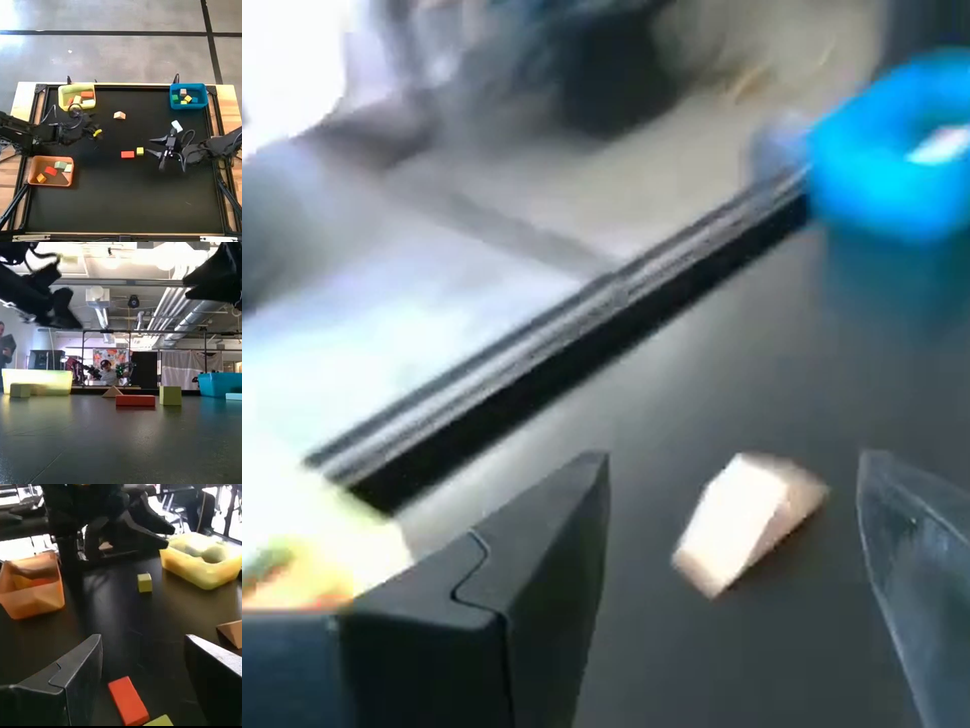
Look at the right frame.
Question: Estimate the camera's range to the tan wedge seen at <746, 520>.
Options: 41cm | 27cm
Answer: 27cm

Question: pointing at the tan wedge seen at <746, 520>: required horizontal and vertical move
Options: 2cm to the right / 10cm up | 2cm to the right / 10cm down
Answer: 2cm to the right / 10cm down

